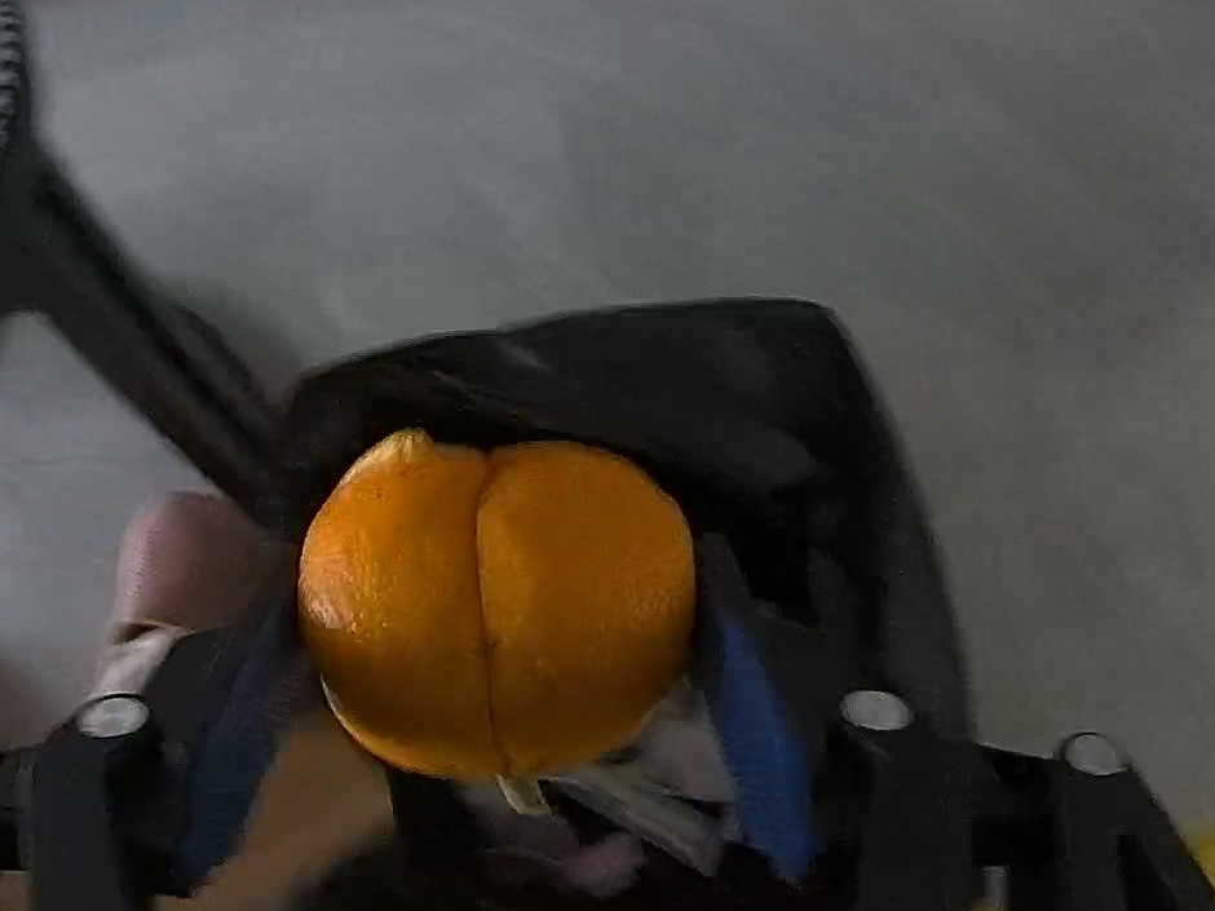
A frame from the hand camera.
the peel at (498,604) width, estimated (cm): 5.3
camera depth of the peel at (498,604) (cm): 9.2
